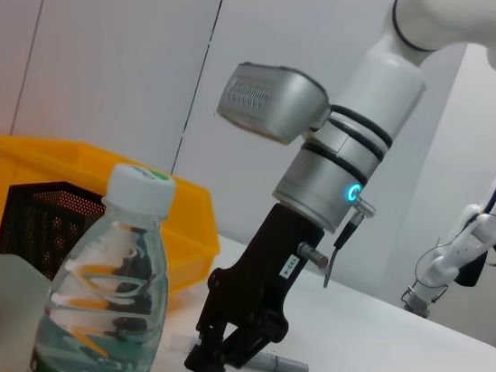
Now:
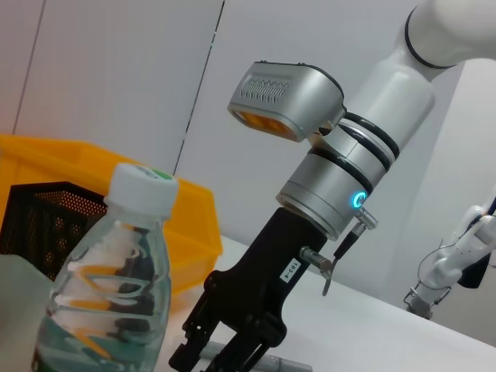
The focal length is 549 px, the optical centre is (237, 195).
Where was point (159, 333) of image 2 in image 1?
[156, 332]
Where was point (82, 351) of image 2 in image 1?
[80, 350]
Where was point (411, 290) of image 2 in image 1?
[408, 289]
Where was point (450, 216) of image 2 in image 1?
[447, 215]
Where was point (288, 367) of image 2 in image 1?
[284, 365]
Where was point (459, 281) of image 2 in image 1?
[456, 280]
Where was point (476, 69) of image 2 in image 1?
[473, 68]
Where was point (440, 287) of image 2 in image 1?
[437, 285]
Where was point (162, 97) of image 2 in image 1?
[159, 96]
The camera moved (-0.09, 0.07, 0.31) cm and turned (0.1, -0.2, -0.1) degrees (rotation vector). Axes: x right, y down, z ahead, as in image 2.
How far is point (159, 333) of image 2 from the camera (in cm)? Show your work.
Match in image 1: (156, 332)
Lens distortion: small
With the camera's turn undone = (156, 332) rotated by (-0.1, 0.2, 0.1) degrees = (158, 333)
Disparity in x = 158 - 159 = -1 px, too small to triangulate
Estimated depth: about 26.9 cm
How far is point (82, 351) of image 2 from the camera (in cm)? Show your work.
Match in image 1: (80, 350)
Lens distortion: small
With the camera's turn undone = (80, 350) rotated by (-0.1, 0.2, 0.1) degrees = (82, 351)
Disparity in x = 82 - 82 = 0 px, too small to triangulate
Estimated depth: about 24.9 cm
